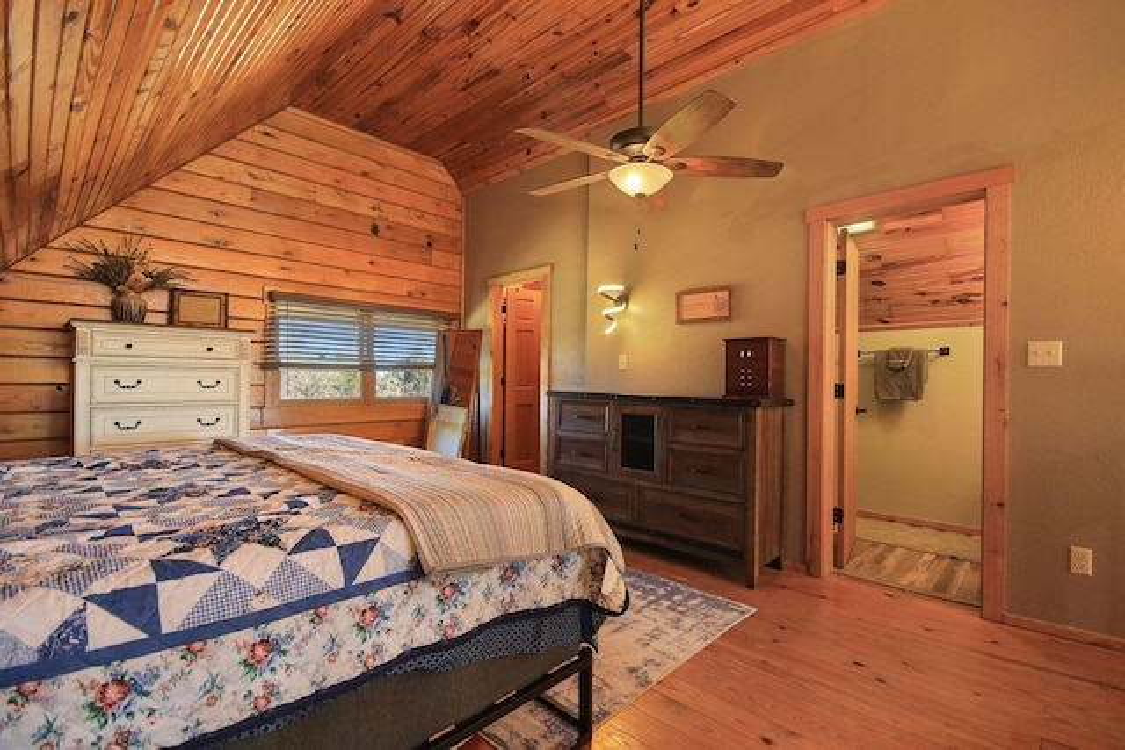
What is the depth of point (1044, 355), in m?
2.436
